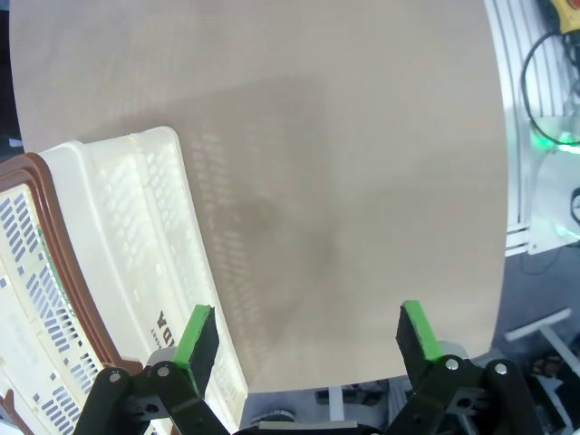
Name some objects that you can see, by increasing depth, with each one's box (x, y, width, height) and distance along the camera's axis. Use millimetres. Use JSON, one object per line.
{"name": "white plastic basket", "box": [41, 127, 206, 304], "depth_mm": 222}
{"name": "white plastic basket", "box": [0, 184, 102, 251], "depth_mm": 329}

